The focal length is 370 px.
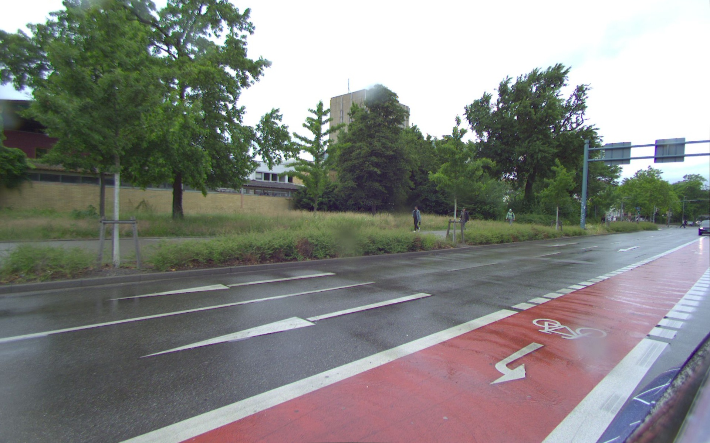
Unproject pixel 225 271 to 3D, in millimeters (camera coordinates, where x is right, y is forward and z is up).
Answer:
(-3062, 9025, -1295)

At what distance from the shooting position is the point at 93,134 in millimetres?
7445

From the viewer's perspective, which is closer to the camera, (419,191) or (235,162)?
(235,162)

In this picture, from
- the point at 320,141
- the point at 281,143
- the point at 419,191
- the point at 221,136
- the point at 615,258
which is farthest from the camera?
the point at 419,191

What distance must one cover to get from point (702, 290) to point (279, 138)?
1934 cm

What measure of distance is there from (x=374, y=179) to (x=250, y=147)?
1069 cm

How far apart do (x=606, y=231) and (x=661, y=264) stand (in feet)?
79.8

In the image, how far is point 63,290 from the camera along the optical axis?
672cm

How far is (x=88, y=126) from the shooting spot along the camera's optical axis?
25.1ft

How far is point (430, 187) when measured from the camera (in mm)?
43344

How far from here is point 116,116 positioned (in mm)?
8260

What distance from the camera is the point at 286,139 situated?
21.4m

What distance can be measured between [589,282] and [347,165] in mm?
23574

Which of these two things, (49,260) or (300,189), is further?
(300,189)

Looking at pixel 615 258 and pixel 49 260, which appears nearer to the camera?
pixel 49 260

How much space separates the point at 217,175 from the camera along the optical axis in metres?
19.1

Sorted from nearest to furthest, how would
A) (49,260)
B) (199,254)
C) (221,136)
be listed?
1. (49,260)
2. (199,254)
3. (221,136)

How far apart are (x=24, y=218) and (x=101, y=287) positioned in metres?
12.2

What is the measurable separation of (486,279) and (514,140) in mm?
39106

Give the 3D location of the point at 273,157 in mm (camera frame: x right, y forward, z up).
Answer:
(-4724, 22562, 3547)

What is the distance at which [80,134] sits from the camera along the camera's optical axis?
7.25 metres

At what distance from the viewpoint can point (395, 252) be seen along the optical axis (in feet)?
44.1

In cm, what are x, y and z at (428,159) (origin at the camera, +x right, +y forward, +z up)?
(841, 3936, 600)
